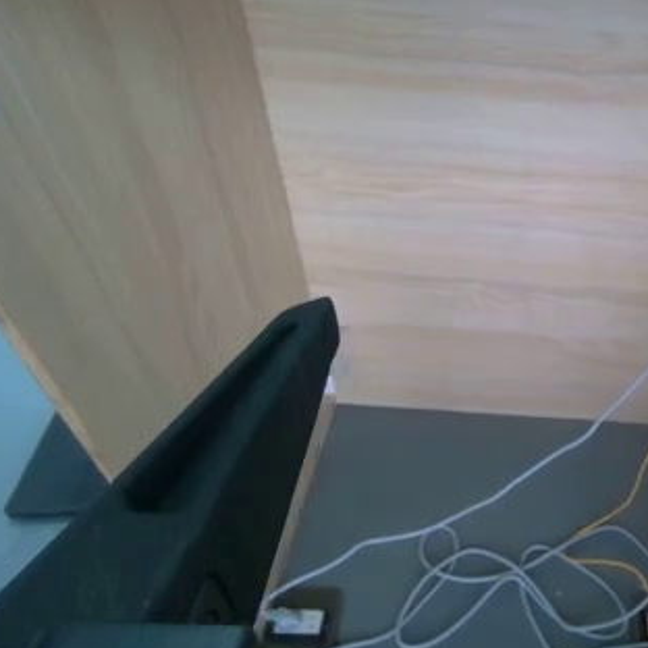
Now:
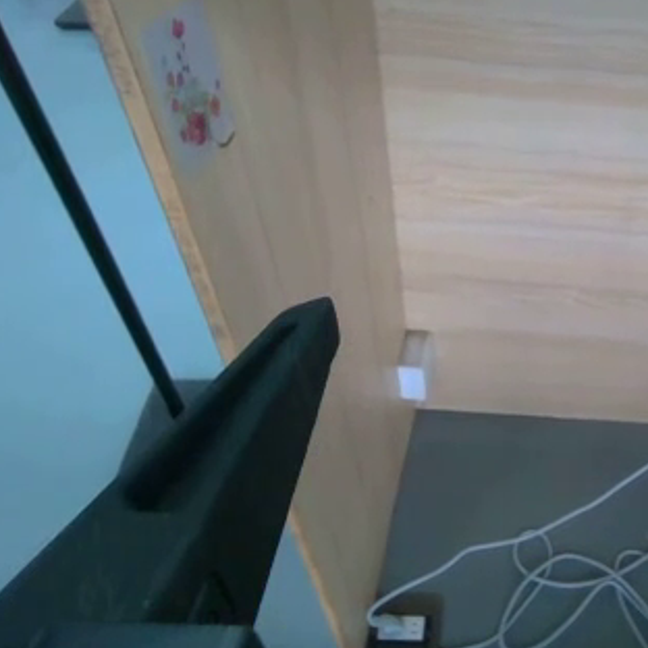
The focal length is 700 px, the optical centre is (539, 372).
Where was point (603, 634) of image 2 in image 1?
[501, 629]
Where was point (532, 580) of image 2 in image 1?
[435, 574]
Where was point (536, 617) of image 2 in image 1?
[435, 612]
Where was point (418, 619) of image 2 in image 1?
[316, 613]
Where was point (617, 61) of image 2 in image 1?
[490, 52]
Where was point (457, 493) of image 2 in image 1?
[368, 486]
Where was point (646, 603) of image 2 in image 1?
[548, 598]
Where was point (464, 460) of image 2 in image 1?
[378, 453]
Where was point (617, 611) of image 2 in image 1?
[518, 606]
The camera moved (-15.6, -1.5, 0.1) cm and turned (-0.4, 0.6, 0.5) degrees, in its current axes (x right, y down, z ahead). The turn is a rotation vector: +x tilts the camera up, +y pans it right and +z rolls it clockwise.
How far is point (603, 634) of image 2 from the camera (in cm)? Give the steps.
In image 1: (501, 629)
Lens distortion: small
Corrected for the turn = (501, 629) rotated by (0.4, -0.6, -0.5) degrees = (496, 624)
Shift in x = 496 − 603 = -107 px
Pixels from centre = 496 − 539 = -43 px
Depth = (focal length × move right − pixels from centre × move ahead) ÷ shift = (700 × (-15.6) − (-43) × 0.1) ÷ (-107) = (-10920 − (-4.3)) ÷ (-107) = -10915.7 ÷ (-107) = 102.0 cm
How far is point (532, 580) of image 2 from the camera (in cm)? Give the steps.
In image 1: (435, 574)
Lens distortion: small
Corrected for the turn = (435, 574) rotated by (0.4, -0.6, -0.5) degrees = (429, 570)
Shift in x = 429 − 532 = -103 px
Pixels from centre = 429 − 539 = -110 px
Depth = (focal length × move right − pixels from centre × move ahead) ÷ shift = (700 × (-15.6) − (-110) × 0.1) ÷ (-103) = (-10920 − (-11)) ÷ (-103) = -10909 ÷ (-103) = 105.9 cm
